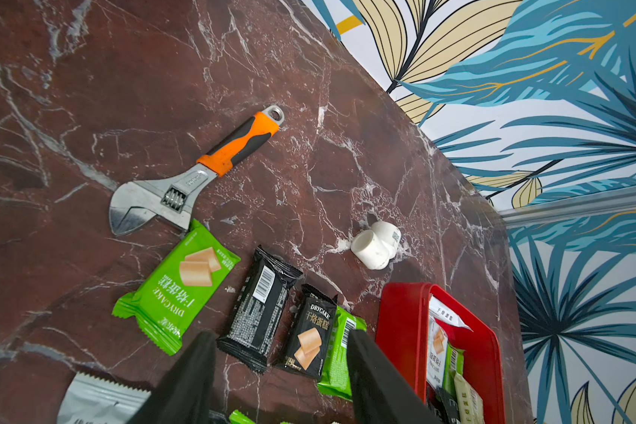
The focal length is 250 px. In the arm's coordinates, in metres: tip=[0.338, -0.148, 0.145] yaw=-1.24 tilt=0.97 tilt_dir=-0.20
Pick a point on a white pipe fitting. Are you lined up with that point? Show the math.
White pipe fitting: at (376, 244)
Spot straight below the gripper: (184, 315)
Gap right in the image ≈ 0.204 m
Gap up in the image ≈ 0.062 m
Image right, in the arm's axes = (cos(yaw), sin(yaw)) = (cos(-1.24), sin(-1.24)) = (0.325, -0.946)
Image up, in the arm's axes = (-sin(yaw), cos(yaw)) = (0.946, 0.325)
Move = gap right × image right + gap up × image up = 0.204 × (0.325, -0.946) + 0.062 × (0.946, 0.325) = (0.125, -0.173) m
Target = tip + move = (0.338, -0.148) + (0.125, -0.173) = (0.463, -0.321) m
Distance to move = √(0.125² + (-0.173)²) = 0.213 m
Lined up (within 0.02 m)? 0.213 ≥ 0.02, so no
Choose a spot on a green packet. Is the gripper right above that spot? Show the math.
Green packet: at (175, 286)
Spot straight below the gripper: (184, 315)
Gap right in the image ≈ -0.008 m
Gap up in the image ≈ 0.019 m
Image right, in the arm's axes = (cos(yaw), sin(yaw)) = (cos(-1.24), sin(-1.24)) = (0.325, -0.946)
Image up, in the arm's axes = (-sin(yaw), cos(yaw)) = (0.946, 0.325)
Move = gap right × image right + gap up × image up = -0.008 × (0.325, -0.946) + 0.019 × (0.946, 0.325) = (0.015, 0.014) m
Target = tip + move = (0.338, -0.148) + (0.015, 0.014) = (0.353, -0.134) m
Distance to move = √(0.015² + 0.014²) = 0.021 m
Lined up (within 0.02 m)? 0.021 ≥ 0.02, so no
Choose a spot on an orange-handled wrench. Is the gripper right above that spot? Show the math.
Orange-handled wrench: at (193, 180)
Spot straight below the gripper: (184, 315)
Gap right in the image ≈ -0.003 m
Gap up in the image ≈ 0.098 m
Image right, in the arm's axes = (cos(yaw), sin(yaw)) = (cos(-1.24), sin(-1.24)) = (0.325, -0.946)
Image up, in the arm's axes = (-sin(yaw), cos(yaw)) = (0.946, 0.325)
Move = gap right × image right + gap up × image up = -0.003 × (0.325, -0.946) + 0.098 × (0.946, 0.325) = (0.092, 0.035) m
Target = tip + move = (0.338, -0.148) + (0.092, 0.035) = (0.430, -0.113) m
Distance to move = √(0.092² + 0.035²) = 0.098 m
Lined up (within 0.02 m)? 0.098 ≥ 0.02, so no
